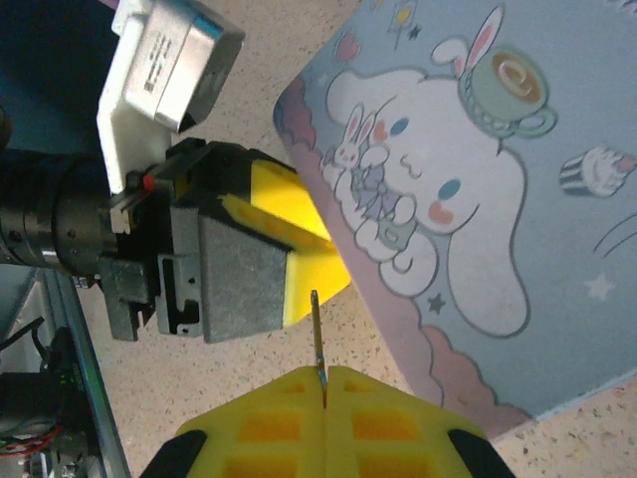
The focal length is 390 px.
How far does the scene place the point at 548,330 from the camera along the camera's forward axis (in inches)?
3.72

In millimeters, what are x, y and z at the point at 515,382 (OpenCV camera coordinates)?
(49, 35, 97)

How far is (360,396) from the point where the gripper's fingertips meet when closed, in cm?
1.9

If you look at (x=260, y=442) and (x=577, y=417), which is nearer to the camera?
(x=260, y=442)

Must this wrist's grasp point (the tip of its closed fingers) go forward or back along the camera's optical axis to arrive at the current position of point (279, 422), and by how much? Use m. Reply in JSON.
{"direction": "back", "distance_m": 0.020}

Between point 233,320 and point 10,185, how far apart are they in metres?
0.11

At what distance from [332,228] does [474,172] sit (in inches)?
2.19

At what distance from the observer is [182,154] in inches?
7.16

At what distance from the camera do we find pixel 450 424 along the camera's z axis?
0.07 m

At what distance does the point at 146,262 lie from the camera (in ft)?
0.48

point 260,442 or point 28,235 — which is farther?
point 28,235

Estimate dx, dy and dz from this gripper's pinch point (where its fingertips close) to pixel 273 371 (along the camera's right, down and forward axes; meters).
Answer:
(-0.032, 0.050, 0.162)

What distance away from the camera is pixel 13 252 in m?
0.17

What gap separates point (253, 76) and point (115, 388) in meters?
0.33

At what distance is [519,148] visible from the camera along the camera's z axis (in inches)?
4.38

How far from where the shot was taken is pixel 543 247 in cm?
10.0

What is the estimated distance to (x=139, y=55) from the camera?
0.437ft

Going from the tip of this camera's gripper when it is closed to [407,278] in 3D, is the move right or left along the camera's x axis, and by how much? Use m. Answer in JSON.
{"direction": "right", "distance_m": 0.027}

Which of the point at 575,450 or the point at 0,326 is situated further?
the point at 0,326

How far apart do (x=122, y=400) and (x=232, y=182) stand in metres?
0.28

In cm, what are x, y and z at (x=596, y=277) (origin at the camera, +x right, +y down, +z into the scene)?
(6.5, 0.8, 9.1)

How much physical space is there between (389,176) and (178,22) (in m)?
0.09

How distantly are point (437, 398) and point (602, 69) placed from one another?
99 millimetres

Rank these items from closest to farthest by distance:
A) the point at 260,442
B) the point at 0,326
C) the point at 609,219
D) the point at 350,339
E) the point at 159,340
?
the point at 260,442
the point at 609,219
the point at 350,339
the point at 159,340
the point at 0,326

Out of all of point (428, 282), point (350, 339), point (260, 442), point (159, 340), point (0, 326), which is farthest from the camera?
point (0, 326)

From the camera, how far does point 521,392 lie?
0.314ft

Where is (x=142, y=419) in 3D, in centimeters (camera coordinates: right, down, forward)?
(-15.4, 15.4, 33.6)
